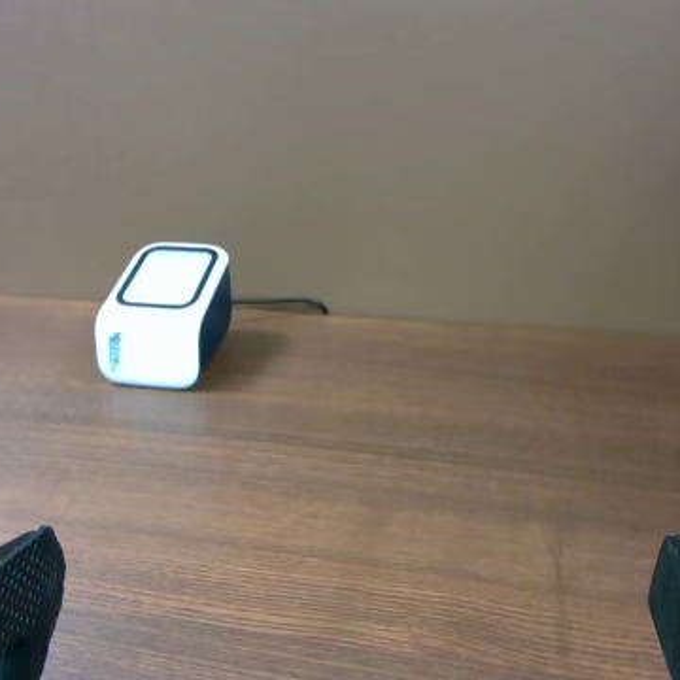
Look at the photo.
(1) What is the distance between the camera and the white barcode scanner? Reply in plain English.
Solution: Roughly 492 millimeters from the viewpoint.
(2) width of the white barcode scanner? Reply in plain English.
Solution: My estimate is 107 millimeters.
